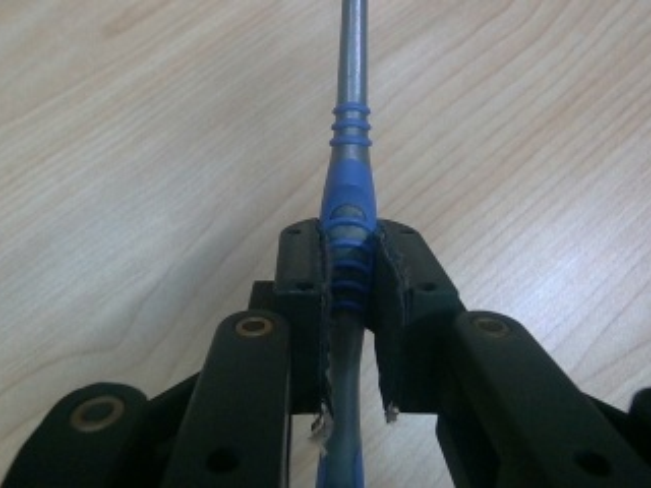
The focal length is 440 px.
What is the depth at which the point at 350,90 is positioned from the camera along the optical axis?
113mm

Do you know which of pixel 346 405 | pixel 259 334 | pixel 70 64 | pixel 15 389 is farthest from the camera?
pixel 70 64

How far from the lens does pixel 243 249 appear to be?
6.66 inches

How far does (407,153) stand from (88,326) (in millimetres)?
140

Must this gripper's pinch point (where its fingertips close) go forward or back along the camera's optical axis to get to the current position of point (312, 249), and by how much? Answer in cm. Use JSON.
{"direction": "back", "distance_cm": 1.9}

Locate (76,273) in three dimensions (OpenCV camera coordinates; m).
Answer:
(-0.096, 0.011, 0.165)

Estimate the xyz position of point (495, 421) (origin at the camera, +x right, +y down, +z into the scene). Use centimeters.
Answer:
(2.2, 2.3, 5.9)

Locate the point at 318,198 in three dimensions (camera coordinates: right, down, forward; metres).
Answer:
(-0.003, -0.018, 0.174)

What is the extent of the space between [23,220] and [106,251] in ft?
0.12

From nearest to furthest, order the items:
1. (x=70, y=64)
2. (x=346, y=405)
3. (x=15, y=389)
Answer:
(x=346, y=405) < (x=15, y=389) < (x=70, y=64)

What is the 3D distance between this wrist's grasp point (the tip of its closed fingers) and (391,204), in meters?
0.07

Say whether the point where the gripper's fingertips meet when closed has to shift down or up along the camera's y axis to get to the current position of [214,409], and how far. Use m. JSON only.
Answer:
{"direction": "down", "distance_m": 0.019}

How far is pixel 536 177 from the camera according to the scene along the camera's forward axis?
179 mm

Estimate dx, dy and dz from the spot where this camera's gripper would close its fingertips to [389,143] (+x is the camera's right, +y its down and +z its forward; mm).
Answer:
(21, -42, 67)

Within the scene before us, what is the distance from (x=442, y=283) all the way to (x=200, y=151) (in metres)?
0.13

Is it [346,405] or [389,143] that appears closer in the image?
[346,405]

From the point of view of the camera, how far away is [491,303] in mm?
170

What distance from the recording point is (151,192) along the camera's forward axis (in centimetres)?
17.1

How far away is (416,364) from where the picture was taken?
0.262 ft

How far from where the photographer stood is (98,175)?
0.17m

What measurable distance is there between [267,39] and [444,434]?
16.5cm

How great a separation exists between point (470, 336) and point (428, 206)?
0.359 ft

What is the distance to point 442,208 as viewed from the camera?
0.17 meters

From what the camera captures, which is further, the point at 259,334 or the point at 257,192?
the point at 257,192

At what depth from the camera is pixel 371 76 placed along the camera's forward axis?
0.601ft

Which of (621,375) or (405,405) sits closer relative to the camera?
(405,405)

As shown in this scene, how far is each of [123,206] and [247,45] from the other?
0.274 ft
